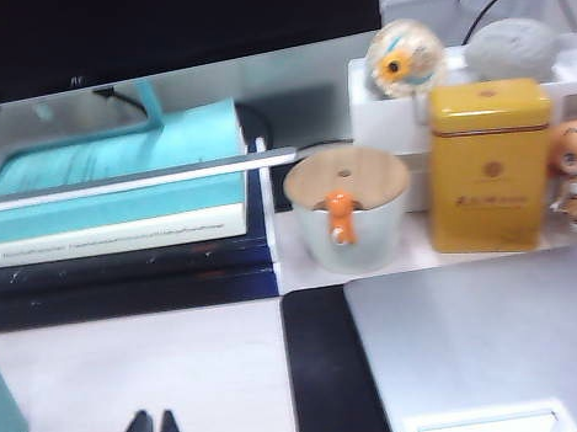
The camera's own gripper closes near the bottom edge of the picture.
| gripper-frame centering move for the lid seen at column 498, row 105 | Right: 21.7 cm; down: 7.7 cm |
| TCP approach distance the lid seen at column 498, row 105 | 34.0 cm |
